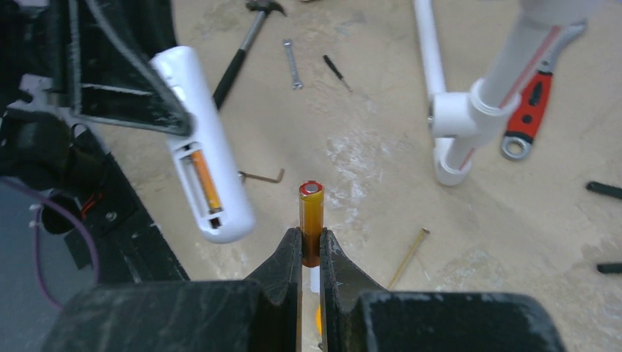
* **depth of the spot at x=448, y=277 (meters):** 0.362
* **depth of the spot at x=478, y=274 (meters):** 0.358
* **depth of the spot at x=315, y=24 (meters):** 0.540
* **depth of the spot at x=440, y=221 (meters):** 0.387
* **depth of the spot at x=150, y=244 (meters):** 0.453
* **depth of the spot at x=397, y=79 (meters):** 0.471
